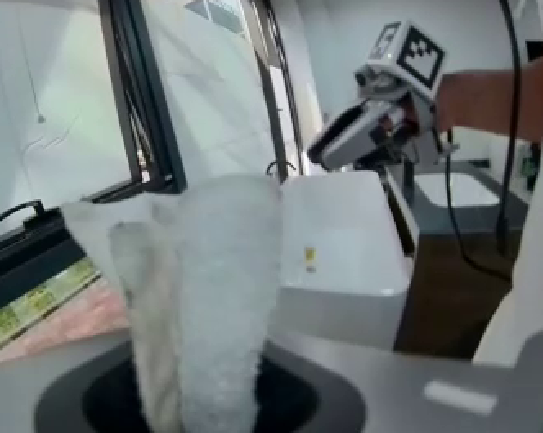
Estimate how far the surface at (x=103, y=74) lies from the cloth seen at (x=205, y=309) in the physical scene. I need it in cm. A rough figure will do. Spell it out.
Eighty-five centimetres.
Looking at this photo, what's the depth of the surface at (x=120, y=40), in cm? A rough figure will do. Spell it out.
Fifty-seven centimetres.
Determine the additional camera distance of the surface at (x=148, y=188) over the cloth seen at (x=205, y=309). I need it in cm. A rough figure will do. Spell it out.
Sixty-seven centimetres.
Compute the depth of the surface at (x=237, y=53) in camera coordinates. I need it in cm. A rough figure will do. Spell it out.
One hundred thirty-three centimetres.
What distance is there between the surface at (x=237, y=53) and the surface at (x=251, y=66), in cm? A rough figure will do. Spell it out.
Twenty centimetres.
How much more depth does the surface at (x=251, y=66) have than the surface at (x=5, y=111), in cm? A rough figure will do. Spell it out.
One hundred nineteen centimetres.
